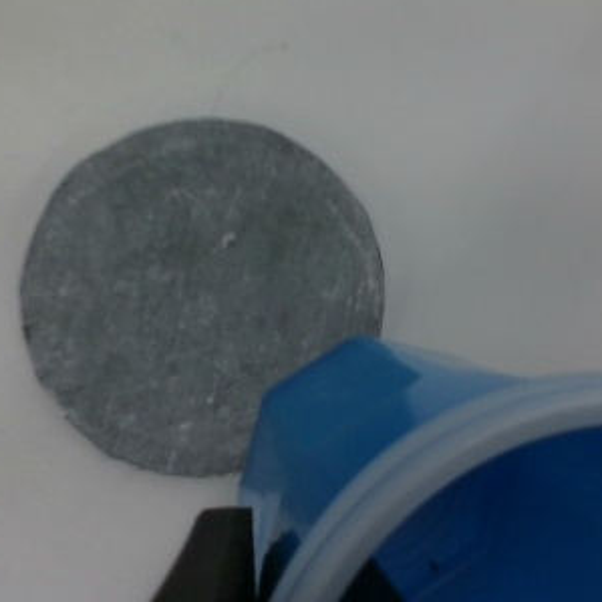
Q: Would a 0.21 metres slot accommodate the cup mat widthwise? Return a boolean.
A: True
